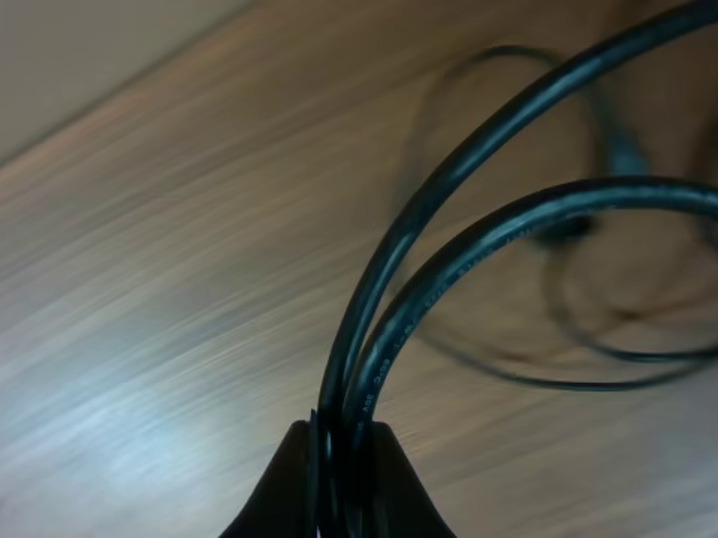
Question: How much distance separates the camera from point (105,132), in millimeters? Tell me briefly.
Answer: Point (105,132) lies at roughly 418 mm from the camera.

Question: How far is point (205,244) from where the picture was taken, in millimeters? Tell me briefly.
Answer: Relative to the camera, point (205,244) sits at a depth of 396 mm.

Question: What depth does the camera see point (323,183) at, in millimeters? Tell me briefly.
Answer: The camera is separated from point (323,183) by 385 mm.

Question: Estimate how far point (322,360) lies from point (86,91) in the physical scene. In millimeters, please. Tell me briefly.
Answer: Taking depth into account, point (86,91) and point (322,360) are 306 mm apart.

